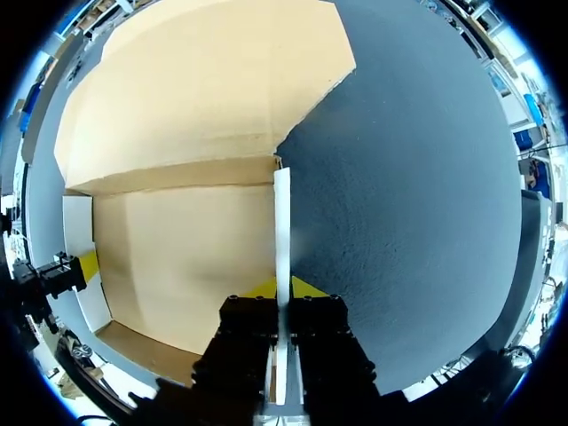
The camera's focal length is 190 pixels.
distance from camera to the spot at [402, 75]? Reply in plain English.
Along the camera's viewing axis, the spot at [402, 75] is 0.11 metres out.
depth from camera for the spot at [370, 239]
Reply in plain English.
Looking through the camera, the spot at [370, 239] is about 0.11 metres away.
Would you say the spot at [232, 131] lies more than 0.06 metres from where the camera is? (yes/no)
Yes
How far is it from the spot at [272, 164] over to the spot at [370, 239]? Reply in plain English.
Taking depth into account, the spot at [272, 164] and the spot at [370, 239] are 0.08 metres apart.
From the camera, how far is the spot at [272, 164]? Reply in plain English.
Looking through the camera, the spot at [272, 164] is about 0.11 metres away.
